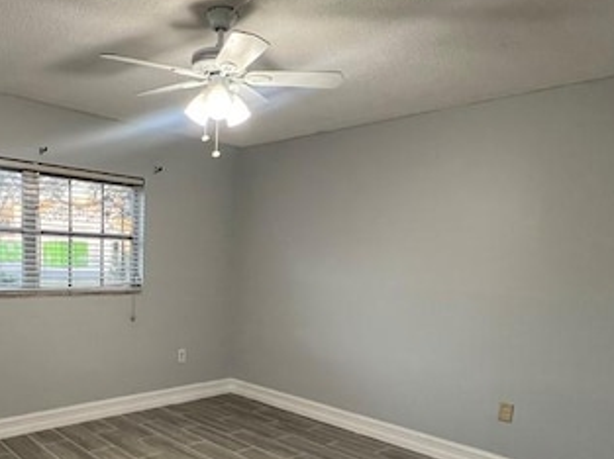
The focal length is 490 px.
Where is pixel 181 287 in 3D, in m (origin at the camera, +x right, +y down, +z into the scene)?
(-1.13, 0.52, 4.16)

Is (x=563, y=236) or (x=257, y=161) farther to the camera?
(x=257, y=161)

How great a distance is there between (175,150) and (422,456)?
3.05m

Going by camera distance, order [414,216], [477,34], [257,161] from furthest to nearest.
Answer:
[257,161], [414,216], [477,34]

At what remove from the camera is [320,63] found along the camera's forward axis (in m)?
2.80

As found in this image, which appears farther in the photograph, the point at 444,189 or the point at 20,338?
the point at 444,189

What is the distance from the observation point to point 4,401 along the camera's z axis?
285 cm

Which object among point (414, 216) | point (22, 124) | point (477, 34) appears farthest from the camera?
point (414, 216)

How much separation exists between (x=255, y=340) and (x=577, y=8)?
316 centimetres

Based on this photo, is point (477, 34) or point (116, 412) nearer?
point (477, 34)

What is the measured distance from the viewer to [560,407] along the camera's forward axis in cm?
308

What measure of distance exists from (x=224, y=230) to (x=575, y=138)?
265 centimetres

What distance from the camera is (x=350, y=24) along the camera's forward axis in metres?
2.40

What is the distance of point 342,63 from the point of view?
283cm

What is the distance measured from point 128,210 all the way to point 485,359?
2806mm

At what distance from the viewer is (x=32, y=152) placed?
10.3 ft

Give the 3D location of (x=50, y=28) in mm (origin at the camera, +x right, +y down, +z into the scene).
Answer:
(-1205, -921, 2240)

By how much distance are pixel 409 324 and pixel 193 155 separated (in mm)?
2278

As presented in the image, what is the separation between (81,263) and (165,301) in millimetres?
841

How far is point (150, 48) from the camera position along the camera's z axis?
2.51 metres

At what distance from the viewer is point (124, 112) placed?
3.55 meters

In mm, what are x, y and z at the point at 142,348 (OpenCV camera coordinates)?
(-1396, 1001, 3810)

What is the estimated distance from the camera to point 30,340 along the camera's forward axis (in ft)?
9.99
